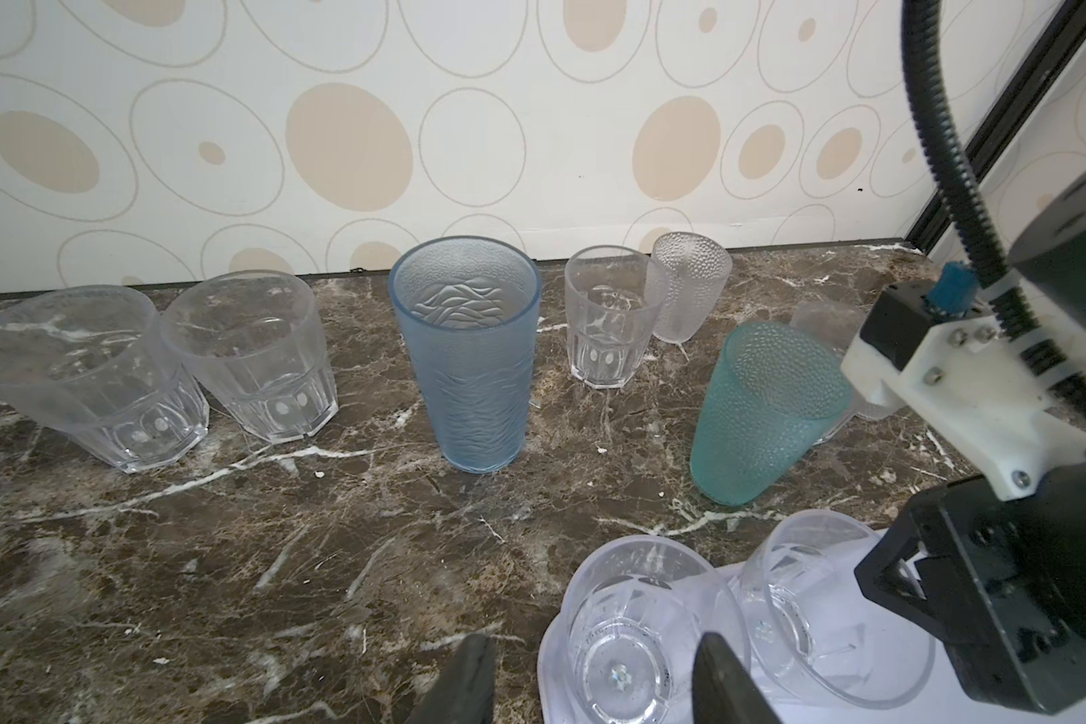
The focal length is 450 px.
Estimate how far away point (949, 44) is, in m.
0.51
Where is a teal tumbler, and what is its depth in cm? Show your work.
Position in the image: (778, 397)
Endpoints: (715, 366), (800, 456)
Span in pixels = sqrt((800 - 715)**2 + (456 - 366)**2) = 124 px
Actual span ~ 7.4 cm
Depth = focal length * actual span / span in pixels = 450 * 7.4 / 124 = 26.9 cm
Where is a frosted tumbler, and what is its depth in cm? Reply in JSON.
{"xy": [112, 386], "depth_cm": 26.5}
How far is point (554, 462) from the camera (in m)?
0.35
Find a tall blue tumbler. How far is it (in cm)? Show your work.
Position in the image: (463, 282)
Endpoints: (449, 237), (518, 453)
Span in pixels = sqrt((518 - 449)**2 + (453 - 237)**2) = 227 px
Actual span ~ 14.6 cm
Depth = focal length * actual span / span in pixels = 450 * 14.6 / 227 = 28.9 cm
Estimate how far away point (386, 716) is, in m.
0.24
